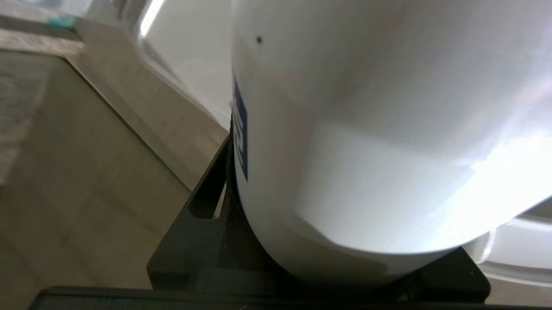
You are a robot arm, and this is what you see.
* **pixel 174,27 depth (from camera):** 25 cm.
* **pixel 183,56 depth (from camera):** 26 cm.
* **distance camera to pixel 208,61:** 26 cm.
